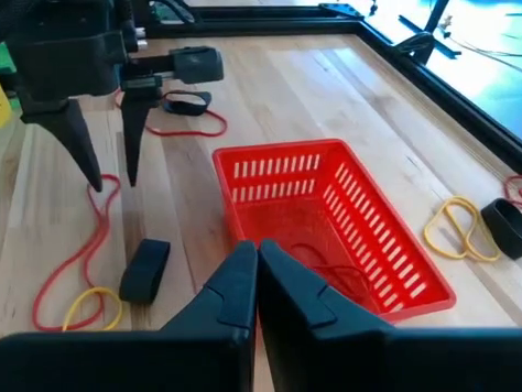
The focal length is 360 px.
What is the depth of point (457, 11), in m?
3.460
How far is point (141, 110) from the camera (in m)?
0.248
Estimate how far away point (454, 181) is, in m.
0.361
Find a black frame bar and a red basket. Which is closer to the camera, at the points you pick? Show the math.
Black frame bar: pixel (227, 21), depth ≈ 56.4 cm
Red basket: pixel (305, 200), depth ≈ 31.9 cm
Depths: 31.9 < 56.4
Closer to the camera: red basket
